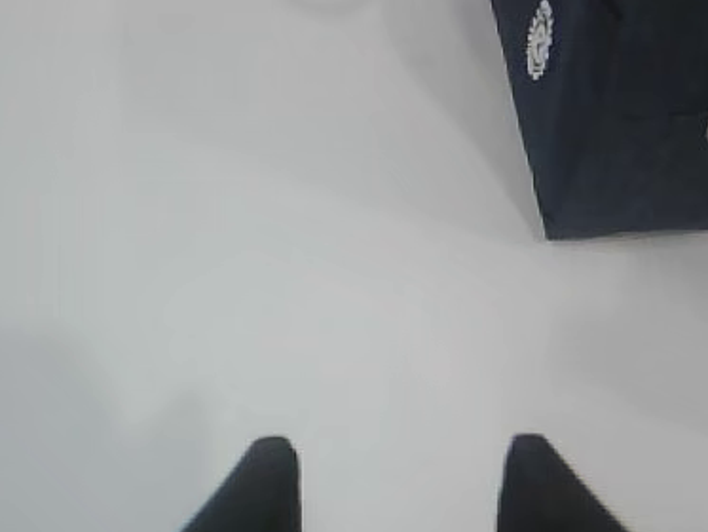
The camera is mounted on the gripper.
Judging from the image, how far is the point at column 477, row 88 from the point at column 207, row 293, in cm? 18.0 centimeters.
Estimate the distance that separates the point at column 137, row 181 and the point at column 247, row 284. Give it in cm. 8.8 centimeters.
Determine the additional camera distance of the point at column 477, row 88 over the point at column 207, row 293. Give it in cm. 6.6 centimeters.
How far away does the point at column 644, row 415 sit from the point where this was shot, in cm? 37.0 centimeters.
Taking depth into account, what's the distance between the point at column 644, row 415 and the point at column 215, row 198, in cm? 22.1 centimeters.
